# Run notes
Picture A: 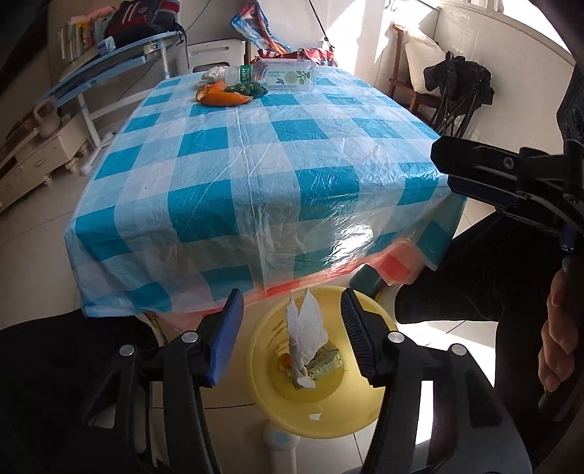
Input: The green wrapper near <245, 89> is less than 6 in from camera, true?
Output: Nope.
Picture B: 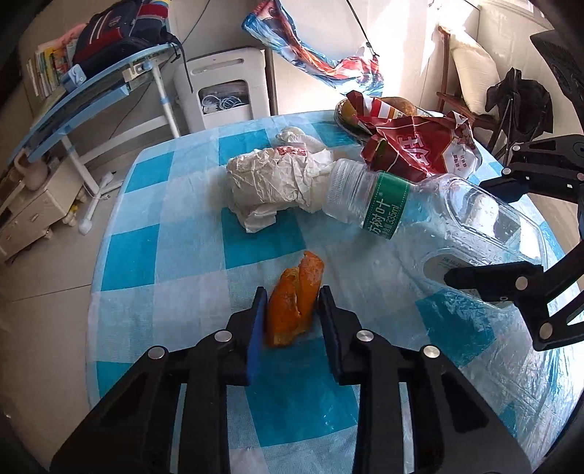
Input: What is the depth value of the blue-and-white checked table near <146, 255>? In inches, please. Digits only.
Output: 5.8
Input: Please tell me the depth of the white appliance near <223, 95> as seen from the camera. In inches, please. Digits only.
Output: 29.3
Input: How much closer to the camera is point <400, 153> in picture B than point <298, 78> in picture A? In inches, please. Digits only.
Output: 6.9
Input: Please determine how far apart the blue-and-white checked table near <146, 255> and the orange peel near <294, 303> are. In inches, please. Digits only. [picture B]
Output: 4.8
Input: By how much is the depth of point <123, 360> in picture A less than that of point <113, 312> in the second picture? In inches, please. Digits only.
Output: 2.5
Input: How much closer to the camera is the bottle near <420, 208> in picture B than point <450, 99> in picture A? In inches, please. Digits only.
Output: 24.6
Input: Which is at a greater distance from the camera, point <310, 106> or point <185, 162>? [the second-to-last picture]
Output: point <310, 106>
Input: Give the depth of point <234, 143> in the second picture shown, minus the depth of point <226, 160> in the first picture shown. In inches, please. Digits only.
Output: 1.3
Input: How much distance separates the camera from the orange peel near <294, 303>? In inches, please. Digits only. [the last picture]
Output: 4.3
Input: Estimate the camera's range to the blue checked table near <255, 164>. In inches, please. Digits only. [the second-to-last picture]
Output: 7.5
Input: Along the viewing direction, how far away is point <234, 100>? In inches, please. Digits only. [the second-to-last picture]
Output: 10.8
